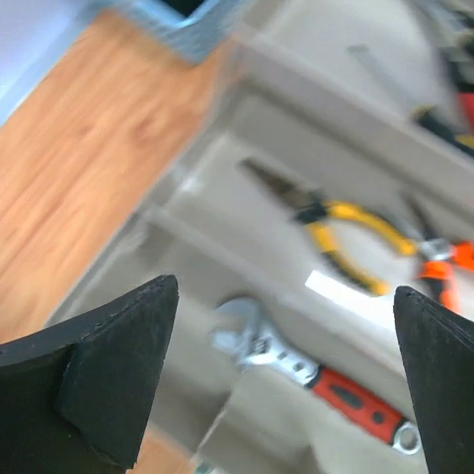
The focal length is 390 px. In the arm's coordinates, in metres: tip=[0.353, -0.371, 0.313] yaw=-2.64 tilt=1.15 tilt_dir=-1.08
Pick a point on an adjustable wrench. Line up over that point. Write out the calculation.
Adjustable wrench: at (258, 345)
Spot straight below the gripper: (277, 329)
Gap right in the picture ~ -0.020 m
Gap up in the picture ~ -0.018 m
Picture right, in the arm's axes = (cos(yaw), sin(yaw)) = (cos(-2.64), sin(-2.64)) = (-0.877, -0.481)
Picture up, in the arm's axes = (-sin(yaw), cos(yaw)) = (0.481, -0.877)
Move = gap right * picture right + gap up * picture up = -0.020 * (-0.877, -0.481) + (-0.018) * (0.481, -0.877) = (0.009, 0.025) m
Goal = tip + move = (0.353, -0.371) + (0.009, 0.025) = (0.362, -0.346) m
Length of the move = sqrt(0.009**2 + 0.025**2) = 0.027 m
Lined up before moving (within 0.02 m)? 0.027 >= 0.02, so no
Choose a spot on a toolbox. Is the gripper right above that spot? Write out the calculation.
Toolbox: at (295, 434)
Spot straight below the gripper: (277, 329)
Gap right in the picture ~ 0.022 m
Gap up in the picture ~ -0.107 m
Picture right, in the arm's axes = (cos(yaw), sin(yaw)) = (cos(-2.64), sin(-2.64)) = (-0.877, -0.481)
Picture up, in the arm's axes = (-sin(yaw), cos(yaw)) = (0.481, -0.877)
Move = gap right * picture right + gap up * picture up = 0.022 * (-0.877, -0.481) + (-0.107) * (0.481, -0.877) = (-0.071, 0.083) m
Goal = tip + move = (0.353, -0.371) + (-0.071, 0.083) = (0.282, -0.288) m
Length of the move = sqrt((-0.071)**2 + 0.083**2) = 0.109 m
Lined up (within 0.02 m)? 0.109 >= 0.02, so no
